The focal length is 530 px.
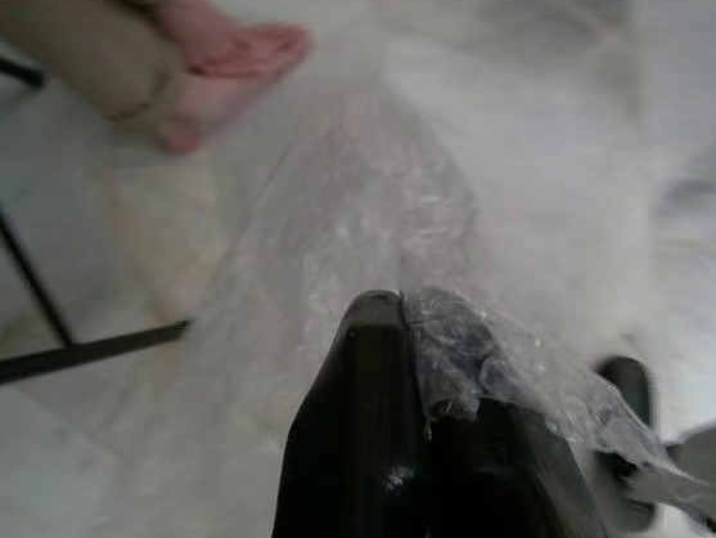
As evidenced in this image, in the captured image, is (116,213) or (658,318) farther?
(116,213)

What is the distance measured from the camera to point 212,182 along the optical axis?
2.549 ft

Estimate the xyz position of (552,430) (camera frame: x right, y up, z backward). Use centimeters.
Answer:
(2.3, -1.9, -6.1)

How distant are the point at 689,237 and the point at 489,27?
423mm

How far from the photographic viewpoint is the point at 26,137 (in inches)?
33.43

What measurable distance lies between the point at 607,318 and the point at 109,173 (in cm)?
75.7

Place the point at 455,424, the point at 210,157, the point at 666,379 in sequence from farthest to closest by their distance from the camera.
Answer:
the point at 210,157
the point at 666,379
the point at 455,424

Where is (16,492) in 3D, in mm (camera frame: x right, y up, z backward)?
(-511, -333, -781)

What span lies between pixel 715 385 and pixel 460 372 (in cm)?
69.1

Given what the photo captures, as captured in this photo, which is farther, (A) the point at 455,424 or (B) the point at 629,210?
(B) the point at 629,210

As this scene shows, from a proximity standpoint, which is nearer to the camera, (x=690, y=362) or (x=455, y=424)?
(x=455, y=424)

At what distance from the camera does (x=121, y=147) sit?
2.722 feet

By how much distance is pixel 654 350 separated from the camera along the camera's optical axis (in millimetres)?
624

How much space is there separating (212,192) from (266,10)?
11.42 inches

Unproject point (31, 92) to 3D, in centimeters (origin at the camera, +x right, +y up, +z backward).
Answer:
(-53.7, 29.0, -85.8)

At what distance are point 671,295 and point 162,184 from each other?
73.1cm

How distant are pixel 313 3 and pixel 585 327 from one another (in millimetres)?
610

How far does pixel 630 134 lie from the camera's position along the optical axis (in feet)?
2.288

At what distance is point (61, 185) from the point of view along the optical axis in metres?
0.837

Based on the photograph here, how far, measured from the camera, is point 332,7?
79.0 centimetres

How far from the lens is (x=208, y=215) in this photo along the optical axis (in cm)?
77.5

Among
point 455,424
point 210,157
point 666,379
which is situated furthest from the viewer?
point 210,157

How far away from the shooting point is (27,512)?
77.1 cm
